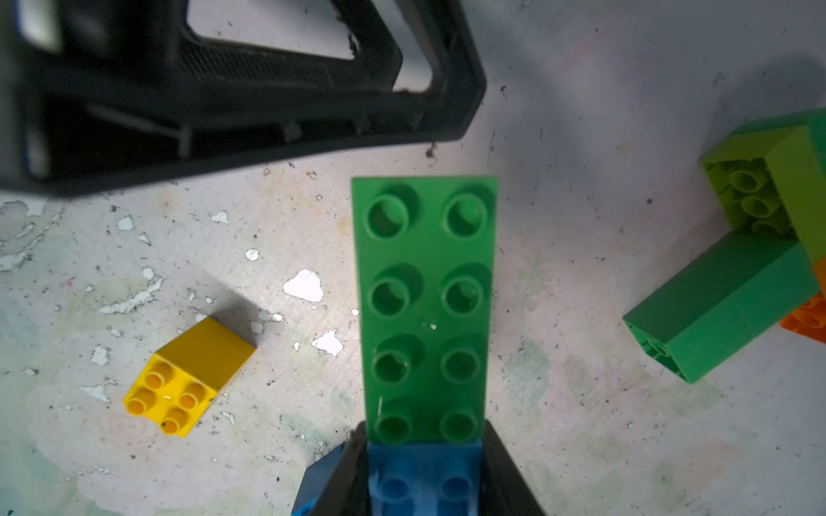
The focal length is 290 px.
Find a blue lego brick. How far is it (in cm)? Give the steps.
Location: (423, 480)
Endpoints: (368, 477), (479, 477)
Size in pixels = 479 - 368 = 111 px
Physical size ≈ 3.0 cm
Depth = focal length × physical size / size in pixels = 290 × 3.0 / 111 = 7.8 cm
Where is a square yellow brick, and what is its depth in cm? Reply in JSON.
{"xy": [185, 375], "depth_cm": 13.3}
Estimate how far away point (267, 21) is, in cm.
13.6
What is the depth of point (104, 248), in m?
0.155
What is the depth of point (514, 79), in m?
0.148
